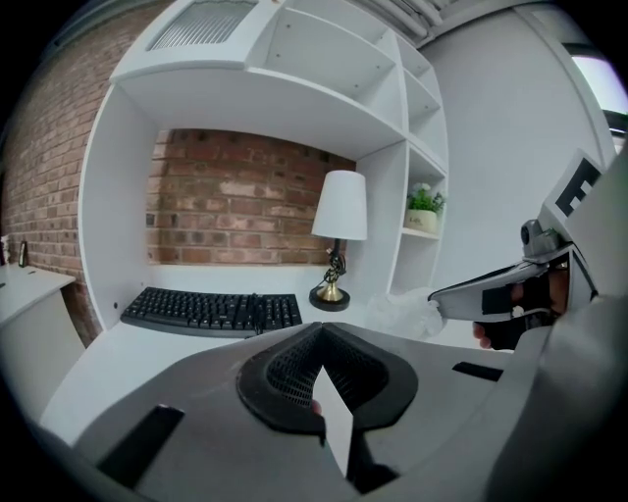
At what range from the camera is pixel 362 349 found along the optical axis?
0.066 meters

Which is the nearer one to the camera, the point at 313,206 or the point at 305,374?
the point at 305,374

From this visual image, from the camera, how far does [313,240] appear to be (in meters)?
0.594

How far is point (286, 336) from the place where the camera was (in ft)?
0.270

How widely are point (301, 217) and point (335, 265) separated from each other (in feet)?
0.783

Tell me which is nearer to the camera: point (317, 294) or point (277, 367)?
point (277, 367)

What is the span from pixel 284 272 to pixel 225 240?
0.762 ft

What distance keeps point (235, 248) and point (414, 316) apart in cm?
52.9

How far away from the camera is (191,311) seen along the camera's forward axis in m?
0.252

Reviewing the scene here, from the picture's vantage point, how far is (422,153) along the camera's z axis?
1.128 feet

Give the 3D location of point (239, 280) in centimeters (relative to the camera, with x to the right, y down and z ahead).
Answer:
(-25.2, 9.9, 43.7)

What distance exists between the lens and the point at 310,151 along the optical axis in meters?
0.507

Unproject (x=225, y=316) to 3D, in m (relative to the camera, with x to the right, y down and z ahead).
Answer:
(-0.198, 0.141, 0.269)

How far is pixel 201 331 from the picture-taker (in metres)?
0.223

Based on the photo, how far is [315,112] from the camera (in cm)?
27.0

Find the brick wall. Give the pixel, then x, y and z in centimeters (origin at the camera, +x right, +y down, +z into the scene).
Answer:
(235,196), at (-27.7, -18.0, 44.5)

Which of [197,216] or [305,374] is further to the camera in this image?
[197,216]
